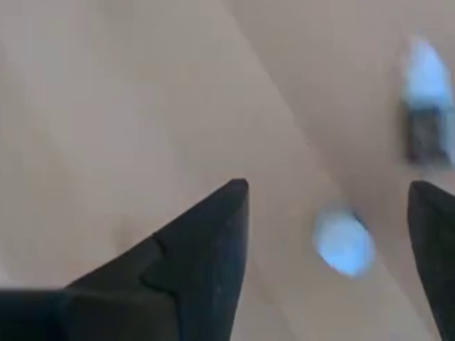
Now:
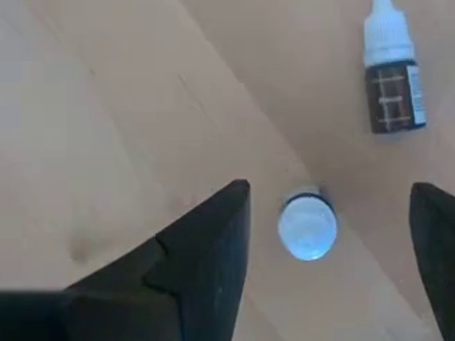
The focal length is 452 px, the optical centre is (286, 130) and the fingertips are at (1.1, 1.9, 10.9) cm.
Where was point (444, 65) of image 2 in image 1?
out of view
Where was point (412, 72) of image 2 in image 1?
[450, 116]
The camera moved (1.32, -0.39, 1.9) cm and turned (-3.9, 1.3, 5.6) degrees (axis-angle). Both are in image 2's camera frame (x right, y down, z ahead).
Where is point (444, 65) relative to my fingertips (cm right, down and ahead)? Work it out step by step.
Same point in image 1: out of view, so can't triangulate
Depth ≈ 16.6 cm
Right of the camera = (x - centre x) × depth / focal length = (444 - 286) × 16.6 / 452 = 5.8 cm
Down from the camera = (y - centre y) × depth / focal length = (65 - 130) × 16.6 / 452 = -2.4 cm
Offset = (right, down, depth) - fingertips = (5.8, -2.4, 16.6) - (1.1, 1.9, 10.9) = (4.7, -4.3, 5.7) cm
Would the fingertips close on that exact spot? no
